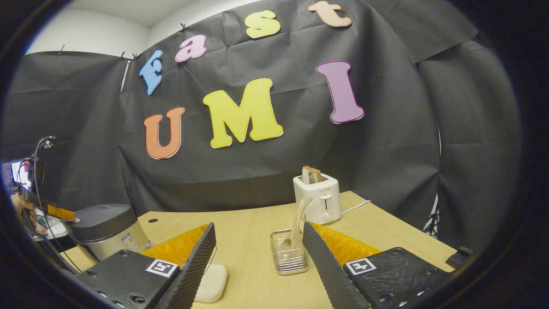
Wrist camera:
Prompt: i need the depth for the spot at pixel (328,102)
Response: About 72.6 centimetres.

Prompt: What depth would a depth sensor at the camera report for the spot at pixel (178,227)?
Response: Estimated at 66.1 centimetres.

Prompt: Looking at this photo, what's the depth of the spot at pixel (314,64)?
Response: 72.6 centimetres.

